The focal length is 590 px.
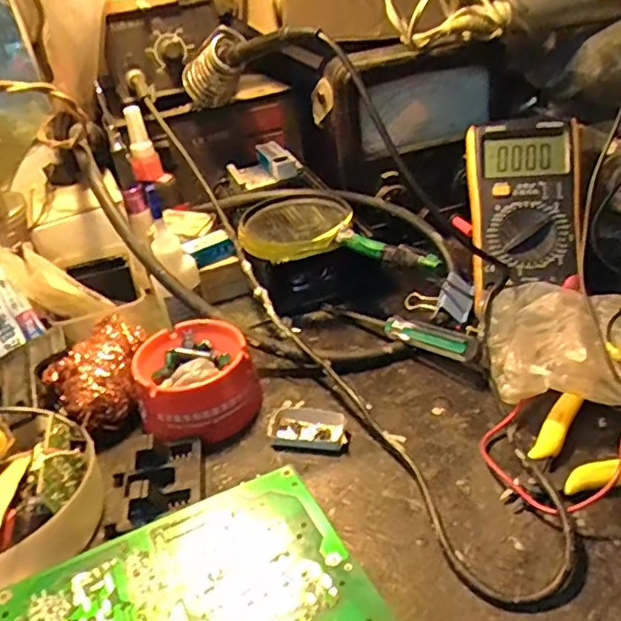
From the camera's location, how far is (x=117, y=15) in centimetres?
55.7

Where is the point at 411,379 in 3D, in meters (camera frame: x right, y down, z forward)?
(0.075, 0.051, 0.435)

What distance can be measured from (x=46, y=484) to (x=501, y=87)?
1.720 feet

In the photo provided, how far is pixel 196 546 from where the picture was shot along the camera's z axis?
0.950ft

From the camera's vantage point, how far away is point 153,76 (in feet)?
1.946

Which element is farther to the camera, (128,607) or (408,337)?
(408,337)

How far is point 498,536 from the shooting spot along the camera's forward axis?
319mm

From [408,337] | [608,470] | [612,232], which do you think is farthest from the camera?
[612,232]

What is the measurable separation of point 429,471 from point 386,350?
0.115m

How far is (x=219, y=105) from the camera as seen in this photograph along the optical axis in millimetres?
590

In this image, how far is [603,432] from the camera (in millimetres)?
378

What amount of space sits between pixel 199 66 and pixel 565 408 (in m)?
0.430

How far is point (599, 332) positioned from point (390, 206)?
216 mm

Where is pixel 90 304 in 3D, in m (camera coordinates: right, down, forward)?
(-0.168, -0.004, 0.451)

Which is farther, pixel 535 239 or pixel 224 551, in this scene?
pixel 535 239

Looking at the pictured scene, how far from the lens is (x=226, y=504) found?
308 mm

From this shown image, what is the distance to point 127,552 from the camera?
11.39 inches

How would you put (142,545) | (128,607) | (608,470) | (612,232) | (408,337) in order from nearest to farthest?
(128,607) → (142,545) → (608,470) → (408,337) → (612,232)

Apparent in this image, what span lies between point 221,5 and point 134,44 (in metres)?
0.111

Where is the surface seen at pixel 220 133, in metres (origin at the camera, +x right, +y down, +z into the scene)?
(-0.095, -0.187, 0.622)

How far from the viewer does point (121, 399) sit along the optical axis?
1.342 ft

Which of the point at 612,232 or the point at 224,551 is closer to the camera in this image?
the point at 224,551

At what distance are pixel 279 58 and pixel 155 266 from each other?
34.8 centimetres
